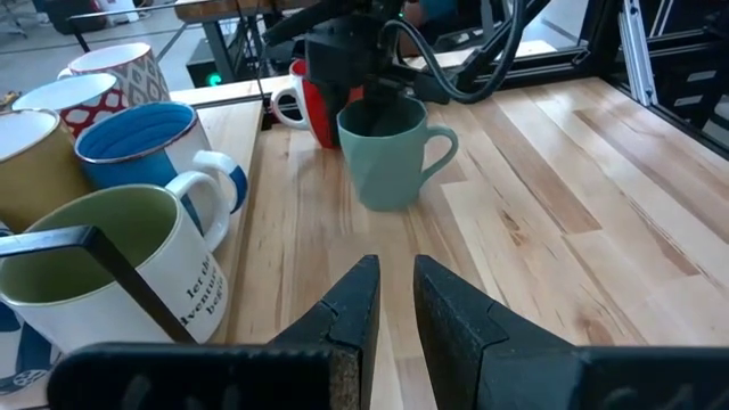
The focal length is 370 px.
[INFO] finger-to-green mug located at column 391, row 155 gap: 24 cm
[INFO] distance, fingertips to the red mug located at column 317, row 121: 38 cm
